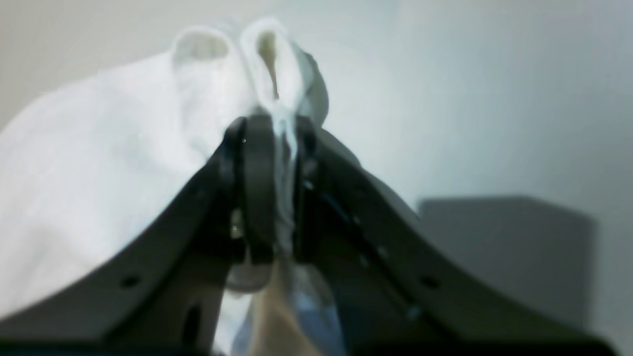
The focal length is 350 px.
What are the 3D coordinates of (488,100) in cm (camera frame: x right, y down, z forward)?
(5.0, -2.3, 10.3)

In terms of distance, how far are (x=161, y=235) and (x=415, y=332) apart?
50 mm

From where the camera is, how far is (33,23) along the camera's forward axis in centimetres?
14.3

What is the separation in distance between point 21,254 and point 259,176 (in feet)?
0.366

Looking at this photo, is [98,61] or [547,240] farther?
[98,61]

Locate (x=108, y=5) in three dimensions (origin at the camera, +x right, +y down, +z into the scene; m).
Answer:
(-0.086, -0.071, 0.135)

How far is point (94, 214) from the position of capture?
12.7 cm

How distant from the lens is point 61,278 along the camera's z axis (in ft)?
0.422

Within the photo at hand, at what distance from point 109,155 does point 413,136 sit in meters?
0.111

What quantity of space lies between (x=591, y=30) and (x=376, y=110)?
2.44 inches

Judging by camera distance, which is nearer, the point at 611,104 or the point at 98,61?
the point at 611,104

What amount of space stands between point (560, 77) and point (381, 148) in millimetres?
53

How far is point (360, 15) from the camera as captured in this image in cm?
11.2

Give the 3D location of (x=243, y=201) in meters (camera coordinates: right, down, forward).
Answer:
(-0.021, 0.006, 0.097)

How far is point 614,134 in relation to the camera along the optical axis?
0.095 m

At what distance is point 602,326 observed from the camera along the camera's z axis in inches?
3.78

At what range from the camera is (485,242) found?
104 mm

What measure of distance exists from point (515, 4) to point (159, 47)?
4.81 inches

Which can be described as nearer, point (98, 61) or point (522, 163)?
point (522, 163)

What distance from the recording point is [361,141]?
0.364 feet

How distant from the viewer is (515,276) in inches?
4.00
